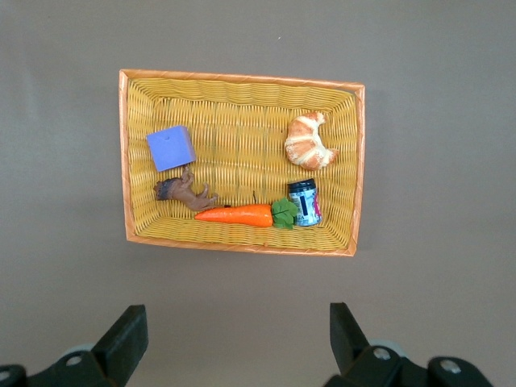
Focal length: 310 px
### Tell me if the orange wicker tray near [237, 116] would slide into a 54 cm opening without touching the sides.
Yes

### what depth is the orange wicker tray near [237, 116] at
56.0 cm

